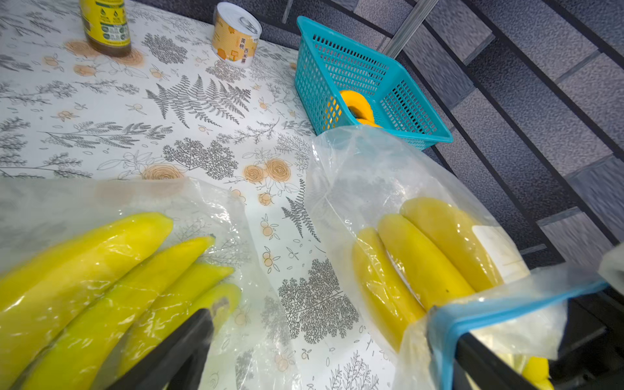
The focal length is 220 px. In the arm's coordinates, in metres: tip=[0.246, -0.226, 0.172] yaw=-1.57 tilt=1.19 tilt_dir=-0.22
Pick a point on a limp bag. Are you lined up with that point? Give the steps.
Limp bag: at (120, 255)
Going straight down, the gripper lands at: (234, 348)
Offset right in the picture ≈ -0.095 m
Offset up in the picture ≈ 0.036 m
Picture right, in the arm's axes = (cos(yaw), sin(yaw)) = (cos(-1.57), sin(-1.57)) = (0.001, -1.000)
Picture up, in the arm's axes = (-sin(yaw), cos(yaw)) = (1.000, 0.001)
Move = offset right × picture right + offset up × picture up = -0.095 × (0.001, -1.000) + 0.036 × (1.000, 0.001) = (0.036, 0.095) m
Goal = tip + move = (0.246, -0.226) + (0.036, 0.095) = (0.282, -0.131) m
Distance to move = √(0.036² + 0.095²) = 0.102 m
Lined up (within 0.02 m)? 0.102 ≥ 0.02, so no
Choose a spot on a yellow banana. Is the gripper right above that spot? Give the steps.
Yellow banana: at (61, 291)
Going straight down, the gripper lands at: (234, 348)
Offset right in the picture ≈ -0.109 m
Offset up in the picture ≈ 0.013 m
Picture right, in the arm's axes = (cos(yaw), sin(yaw)) = (cos(-1.57), sin(-1.57)) = (0.001, -1.000)
Picture up, in the arm's axes = (-sin(yaw), cos(yaw)) = (1.000, 0.001)
Move = offset right × picture right + offset up × picture up = -0.109 × (0.001, -1.000) + 0.013 × (1.000, 0.001) = (0.013, 0.109) m
Goal = tip + move = (0.246, -0.226) + (0.013, 0.109) = (0.259, -0.117) m
Distance to move = √(0.013² + 0.109²) = 0.110 m
Lined up (within 0.02 m)? 0.110 ≥ 0.02, so no
